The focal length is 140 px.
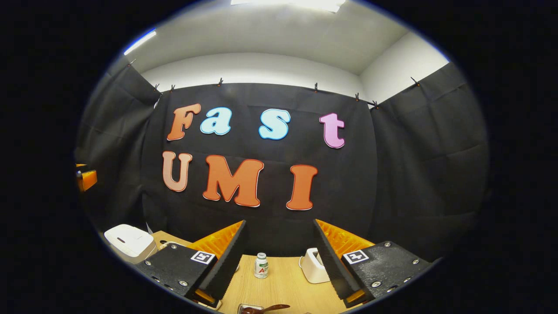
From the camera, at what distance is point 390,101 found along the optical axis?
0.885 meters

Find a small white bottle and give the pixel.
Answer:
(261, 265)

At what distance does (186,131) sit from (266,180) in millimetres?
729

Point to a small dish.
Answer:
(241, 308)

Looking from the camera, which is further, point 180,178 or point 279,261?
point 180,178

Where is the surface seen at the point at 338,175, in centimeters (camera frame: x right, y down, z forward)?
(37.4, 11.4, 84.8)

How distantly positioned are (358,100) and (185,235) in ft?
6.534

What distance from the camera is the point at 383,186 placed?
784mm

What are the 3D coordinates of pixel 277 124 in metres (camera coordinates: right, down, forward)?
(-0.019, -0.269, 0.895)

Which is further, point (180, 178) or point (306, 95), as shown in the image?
point (306, 95)

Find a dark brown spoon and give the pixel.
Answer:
(266, 308)

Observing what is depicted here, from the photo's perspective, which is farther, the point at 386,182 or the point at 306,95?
the point at 306,95

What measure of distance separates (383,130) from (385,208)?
71.5 centimetres

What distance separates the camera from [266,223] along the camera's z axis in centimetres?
76.4

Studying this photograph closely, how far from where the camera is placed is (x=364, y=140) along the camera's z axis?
3.100ft

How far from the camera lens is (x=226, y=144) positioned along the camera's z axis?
85.4 cm

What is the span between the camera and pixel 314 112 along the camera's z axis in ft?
3.154

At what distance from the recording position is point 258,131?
88.0 cm

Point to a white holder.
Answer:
(314,266)

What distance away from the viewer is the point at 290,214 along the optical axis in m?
0.780

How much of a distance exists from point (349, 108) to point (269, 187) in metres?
0.983
